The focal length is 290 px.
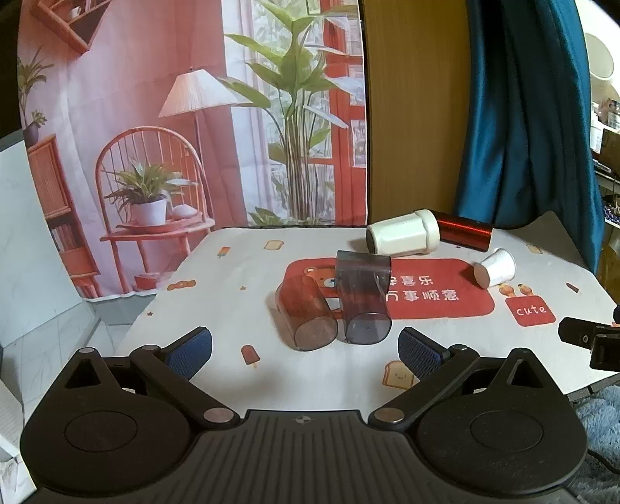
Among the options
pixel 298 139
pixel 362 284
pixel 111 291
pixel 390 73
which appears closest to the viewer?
pixel 362 284

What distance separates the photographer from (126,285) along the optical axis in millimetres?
967

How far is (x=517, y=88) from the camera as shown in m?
0.407

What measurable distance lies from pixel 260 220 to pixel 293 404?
669 millimetres

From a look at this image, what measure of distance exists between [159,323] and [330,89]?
707 mm

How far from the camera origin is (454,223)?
22.53 inches

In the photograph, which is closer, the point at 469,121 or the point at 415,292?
the point at 415,292

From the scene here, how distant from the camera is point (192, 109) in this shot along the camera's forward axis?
68.7 centimetres

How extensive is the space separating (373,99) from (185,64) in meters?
0.531

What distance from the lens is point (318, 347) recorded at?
37.9 centimetres

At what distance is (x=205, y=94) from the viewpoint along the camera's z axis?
0.669 m

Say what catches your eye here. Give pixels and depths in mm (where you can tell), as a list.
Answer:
- clear reddish cup [304, 314]
- shiny red cylinder cup [463, 231]: 560 mm
- large white cup [403, 233]: 522 mm
- smoky grey cup [362, 297]: 377 mm
- printed backdrop [174, 116]: 690 mm
- small white paper cup [496, 268]: 425 mm

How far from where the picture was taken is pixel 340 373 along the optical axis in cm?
34.3

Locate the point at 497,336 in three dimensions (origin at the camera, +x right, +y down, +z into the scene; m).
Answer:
(0.291, 0.112, 0.354)

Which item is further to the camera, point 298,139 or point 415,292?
point 298,139

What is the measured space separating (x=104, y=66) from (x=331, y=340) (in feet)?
3.135

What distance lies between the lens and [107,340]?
1056mm

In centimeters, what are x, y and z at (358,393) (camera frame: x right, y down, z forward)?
(6.4, 15.6, 31.4)
